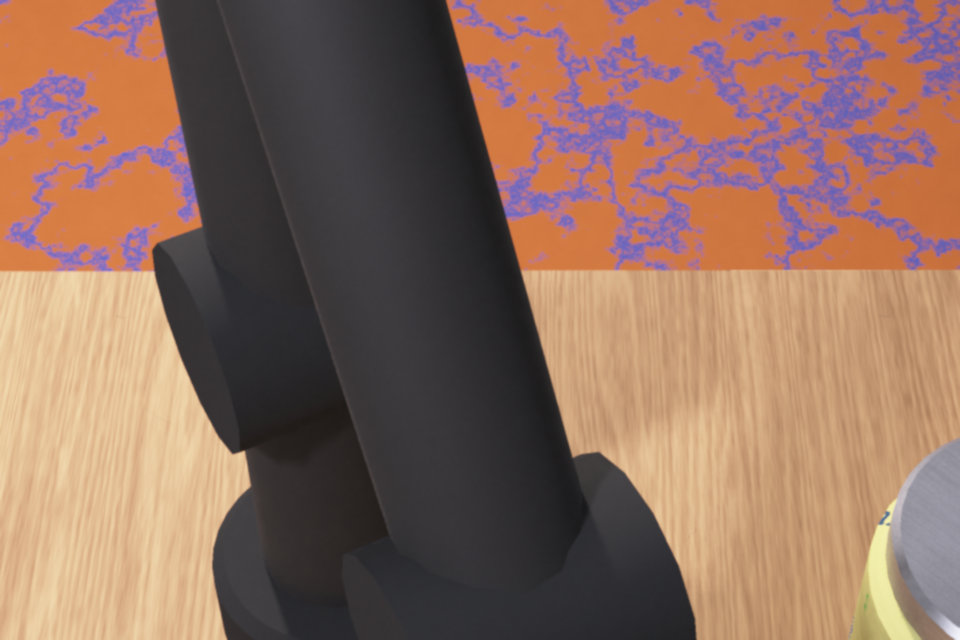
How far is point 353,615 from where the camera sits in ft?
1.489

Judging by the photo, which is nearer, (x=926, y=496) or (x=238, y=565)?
(x=926, y=496)

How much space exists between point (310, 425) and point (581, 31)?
1.671 metres

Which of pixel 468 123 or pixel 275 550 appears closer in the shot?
pixel 468 123

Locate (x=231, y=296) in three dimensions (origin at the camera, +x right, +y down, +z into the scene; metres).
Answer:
(-0.059, -0.006, 0.462)

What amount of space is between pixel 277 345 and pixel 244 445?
0.030m

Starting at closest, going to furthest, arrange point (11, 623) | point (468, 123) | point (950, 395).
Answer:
point (468, 123)
point (11, 623)
point (950, 395)

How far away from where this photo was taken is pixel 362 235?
1.257 ft

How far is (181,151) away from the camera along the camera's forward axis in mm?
2008

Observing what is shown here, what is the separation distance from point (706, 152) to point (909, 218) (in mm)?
217

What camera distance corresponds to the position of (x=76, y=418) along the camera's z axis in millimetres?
652

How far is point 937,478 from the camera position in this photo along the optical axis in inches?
20.07

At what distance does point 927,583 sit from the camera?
48.8cm

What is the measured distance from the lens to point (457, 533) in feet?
1.341

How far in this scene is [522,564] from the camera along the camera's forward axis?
413mm

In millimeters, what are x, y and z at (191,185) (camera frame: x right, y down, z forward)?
(-294, -137, 1975)

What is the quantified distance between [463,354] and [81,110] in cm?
172.4

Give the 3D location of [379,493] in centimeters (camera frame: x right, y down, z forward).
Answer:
(-2.2, 3.7, 41.9)

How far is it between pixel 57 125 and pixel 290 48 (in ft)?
5.650

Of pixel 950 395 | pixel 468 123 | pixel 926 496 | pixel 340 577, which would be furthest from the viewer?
pixel 950 395

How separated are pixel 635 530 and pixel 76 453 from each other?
0.903 ft

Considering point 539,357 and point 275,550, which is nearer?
point 539,357

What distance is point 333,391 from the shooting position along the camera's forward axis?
0.475 m
